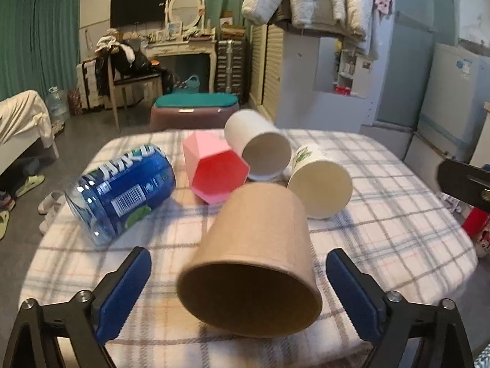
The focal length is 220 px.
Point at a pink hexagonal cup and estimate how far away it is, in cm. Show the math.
Pixel: (217, 170)
Edges: (189, 185), (230, 146)
Size in pixels = sqrt((230 - 189)^2 + (185 - 146)^2) = 57 px
Physical size: about 5.9 cm
Depth = focal length * physical size / size in pixels = 220 * 5.9 / 57 = 22.8 cm
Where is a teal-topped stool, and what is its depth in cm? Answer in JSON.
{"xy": [176, 109], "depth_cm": 71.2}
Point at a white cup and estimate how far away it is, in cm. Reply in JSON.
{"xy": [253, 137], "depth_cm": 26.1}
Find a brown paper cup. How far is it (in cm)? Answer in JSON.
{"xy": [247, 282], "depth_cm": 16.5}
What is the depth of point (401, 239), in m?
0.212
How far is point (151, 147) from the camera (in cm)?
22.6
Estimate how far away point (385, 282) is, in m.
0.169
